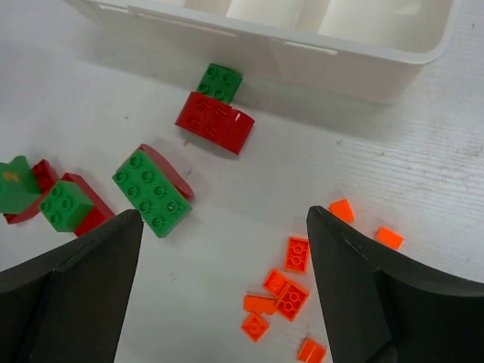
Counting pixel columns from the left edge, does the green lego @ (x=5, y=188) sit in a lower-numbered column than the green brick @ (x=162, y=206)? Yes
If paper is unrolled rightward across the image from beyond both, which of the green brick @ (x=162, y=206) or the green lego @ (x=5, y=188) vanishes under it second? The green brick
